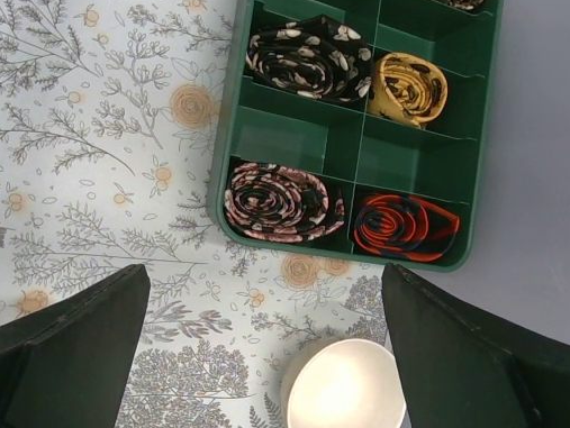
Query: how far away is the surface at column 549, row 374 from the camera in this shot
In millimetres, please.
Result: It's about 62 mm away.
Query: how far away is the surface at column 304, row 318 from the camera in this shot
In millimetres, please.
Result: It's about 433 mm away.
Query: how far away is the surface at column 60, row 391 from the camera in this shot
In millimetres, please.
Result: It's about 85 mm away.
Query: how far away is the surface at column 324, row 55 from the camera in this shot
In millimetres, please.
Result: It's about 383 mm away.
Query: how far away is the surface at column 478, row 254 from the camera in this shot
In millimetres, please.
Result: It's about 431 mm away.
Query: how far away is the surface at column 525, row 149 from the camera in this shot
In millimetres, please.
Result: It's about 404 mm away.
